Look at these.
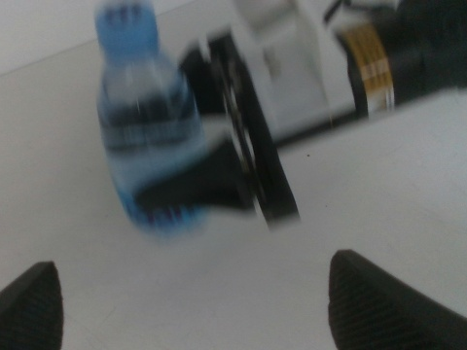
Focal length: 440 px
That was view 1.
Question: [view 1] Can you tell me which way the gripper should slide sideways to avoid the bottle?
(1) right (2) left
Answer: 1

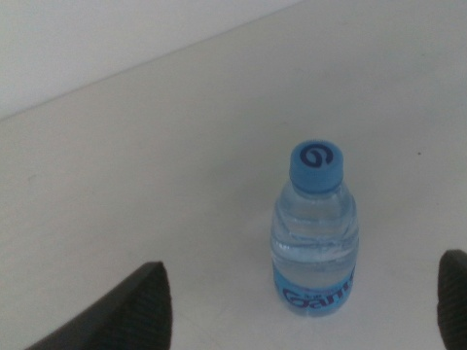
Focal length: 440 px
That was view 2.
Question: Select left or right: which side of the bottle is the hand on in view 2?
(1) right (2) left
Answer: 2

